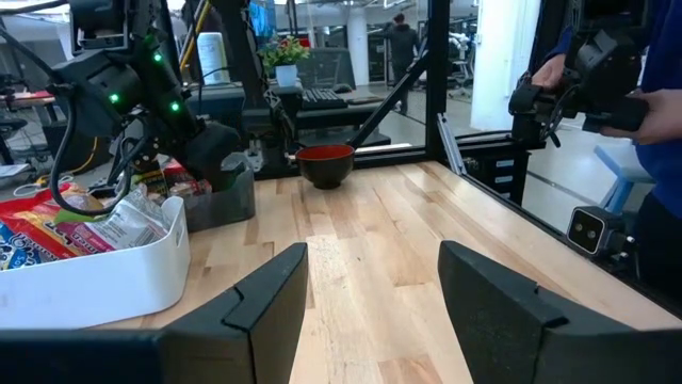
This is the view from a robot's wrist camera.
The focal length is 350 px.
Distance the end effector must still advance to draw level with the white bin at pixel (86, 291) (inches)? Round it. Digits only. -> 7
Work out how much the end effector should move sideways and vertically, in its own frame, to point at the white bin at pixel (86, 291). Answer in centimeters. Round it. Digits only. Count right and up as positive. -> (-26, -14)
